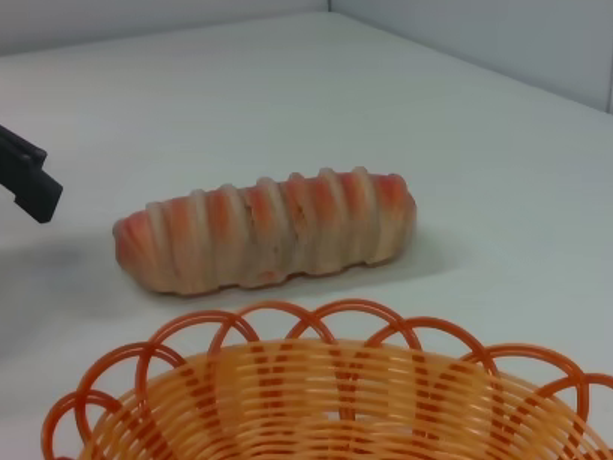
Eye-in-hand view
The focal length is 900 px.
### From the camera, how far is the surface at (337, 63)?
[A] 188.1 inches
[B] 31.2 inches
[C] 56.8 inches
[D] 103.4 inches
[B]

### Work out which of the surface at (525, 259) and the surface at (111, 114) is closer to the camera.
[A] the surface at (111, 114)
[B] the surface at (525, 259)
[B]

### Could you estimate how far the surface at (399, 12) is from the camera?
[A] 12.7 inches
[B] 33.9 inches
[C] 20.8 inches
[B]

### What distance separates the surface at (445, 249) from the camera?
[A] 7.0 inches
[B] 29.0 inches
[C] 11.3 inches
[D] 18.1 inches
[D]

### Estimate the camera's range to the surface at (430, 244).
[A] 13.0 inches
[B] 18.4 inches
[B]

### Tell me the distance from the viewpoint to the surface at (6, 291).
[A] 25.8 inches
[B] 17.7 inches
[B]

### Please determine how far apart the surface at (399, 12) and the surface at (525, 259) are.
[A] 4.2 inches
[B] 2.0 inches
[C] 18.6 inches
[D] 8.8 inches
[C]

